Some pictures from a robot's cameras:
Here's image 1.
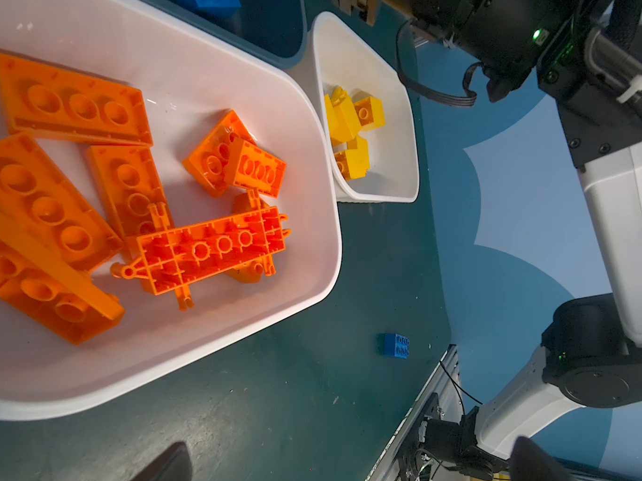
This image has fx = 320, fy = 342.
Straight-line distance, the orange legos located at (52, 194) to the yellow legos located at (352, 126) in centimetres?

29.0

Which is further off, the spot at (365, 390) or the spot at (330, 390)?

spot at (365, 390)

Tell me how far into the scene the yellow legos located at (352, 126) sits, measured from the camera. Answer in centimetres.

38.4

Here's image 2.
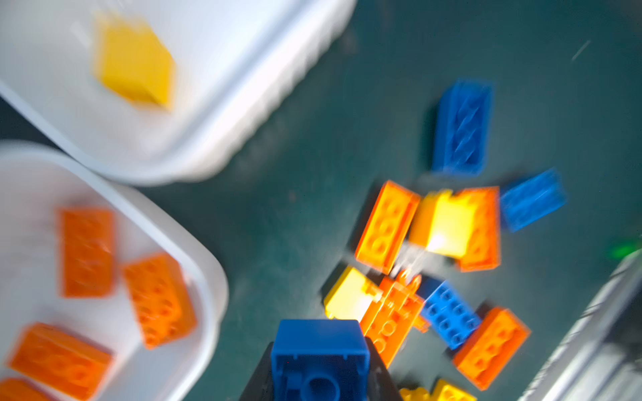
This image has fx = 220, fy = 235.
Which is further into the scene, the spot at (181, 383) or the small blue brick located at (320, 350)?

spot at (181, 383)

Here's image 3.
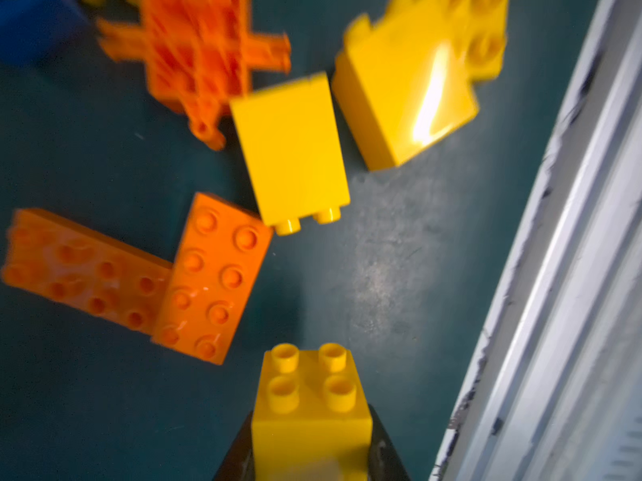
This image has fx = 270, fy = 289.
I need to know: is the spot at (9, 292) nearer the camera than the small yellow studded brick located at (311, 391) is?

nope

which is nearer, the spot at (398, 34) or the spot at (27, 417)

spot at (398, 34)

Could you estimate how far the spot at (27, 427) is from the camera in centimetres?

12.6

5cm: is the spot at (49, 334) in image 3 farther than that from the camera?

yep

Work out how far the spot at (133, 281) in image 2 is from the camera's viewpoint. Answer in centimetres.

16.7

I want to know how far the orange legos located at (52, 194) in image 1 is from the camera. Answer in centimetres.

17.7

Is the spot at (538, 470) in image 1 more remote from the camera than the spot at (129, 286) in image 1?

nope

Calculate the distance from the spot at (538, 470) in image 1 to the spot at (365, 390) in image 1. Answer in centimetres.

37.0

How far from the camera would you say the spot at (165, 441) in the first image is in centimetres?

20.9

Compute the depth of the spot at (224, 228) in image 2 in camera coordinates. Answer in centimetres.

19.0

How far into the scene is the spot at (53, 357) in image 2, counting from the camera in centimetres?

16.7

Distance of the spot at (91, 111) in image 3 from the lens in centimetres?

10.7

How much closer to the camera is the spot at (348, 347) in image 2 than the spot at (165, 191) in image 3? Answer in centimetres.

4.6

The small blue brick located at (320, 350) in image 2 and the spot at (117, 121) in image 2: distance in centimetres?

21.8

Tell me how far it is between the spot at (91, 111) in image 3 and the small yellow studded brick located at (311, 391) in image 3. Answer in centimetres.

13.0

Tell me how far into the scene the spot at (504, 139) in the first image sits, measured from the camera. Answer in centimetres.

67.8

